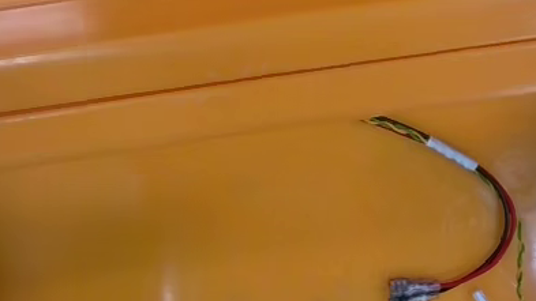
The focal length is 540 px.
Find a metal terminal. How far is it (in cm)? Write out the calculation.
Pixel: (401, 294)
Edge pixels: (389, 296), (437, 296)
Size in pixels = 437 - 389 = 48 px
Physical size ≈ 2.2 cm
Distance = focal length * physical size / size in pixels = 540 * 2.2 / 48 = 24.8 cm
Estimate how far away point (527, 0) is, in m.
0.139
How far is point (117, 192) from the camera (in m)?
0.222
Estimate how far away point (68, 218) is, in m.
0.224
